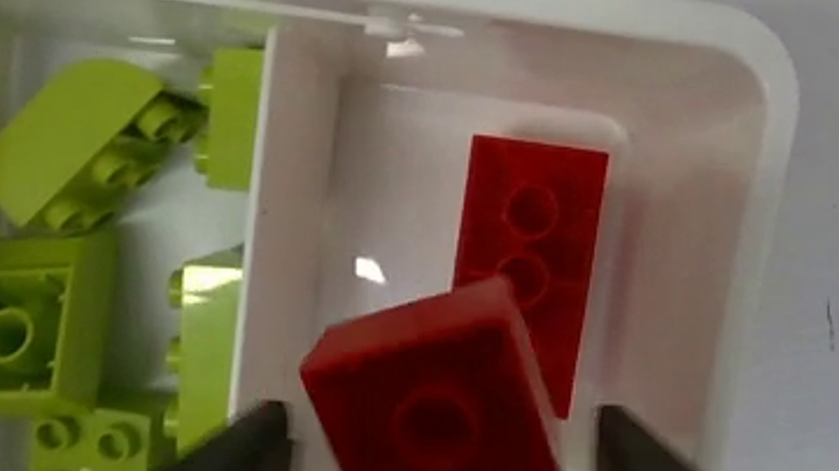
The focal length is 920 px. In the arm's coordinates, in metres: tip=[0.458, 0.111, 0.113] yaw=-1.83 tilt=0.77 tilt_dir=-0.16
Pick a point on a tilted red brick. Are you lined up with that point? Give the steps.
Tilted red brick: at (432, 409)
Where the gripper would land if lowered straight down: (439, 425)
Gap right in the image: about -0.001 m
Gap up in the image: about 0.004 m
Image right, in the arm's axes = (cos(yaw), sin(yaw)) = (cos(-1.83), sin(-1.83)) = (-0.256, -0.967)
Image up, in the arm's axes = (-sin(yaw), cos(yaw)) = (0.967, -0.256)
Move = gap right * image right + gap up * image up = -0.001 * (-0.256, -0.967) + 0.004 * (0.967, -0.256) = (0.004, 0.000) m
Goal = tip + move = (0.458, 0.111) + (0.004, 0.000) = (0.462, 0.111) m
Distance to move = sqrt(0.004^2 + 0.000^2) = 0.004 m
Lined up (within 0.02 m)? 0.004 < 0.02, so yes
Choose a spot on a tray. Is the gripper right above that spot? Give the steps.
Tray: at (770, 176)
Where the gripper would land if lowered straight down: (439, 425)
Gap right in the image: about 0.051 m
Gap up in the image: about 0.041 m
Image right, in the arm's axes = (cos(yaw), sin(yaw)) = (cos(-1.83), sin(-1.83)) = (-0.256, -0.967)
Image up, in the arm's axes = (-sin(yaw), cos(yaw)) = (0.967, -0.256)
Move = gap right * image right + gap up * image up = 0.051 * (-0.256, -0.967) + 0.041 * (0.967, -0.256) = (0.027, -0.060) m
Goal = tip + move = (0.458, 0.111) + (0.027, -0.060) = (0.485, 0.051) m
Distance to move = sqrt(0.027^2 + (-0.060)^2) = 0.066 m
Lined up (within 0.02 m)? 0.066 >= 0.02, so no
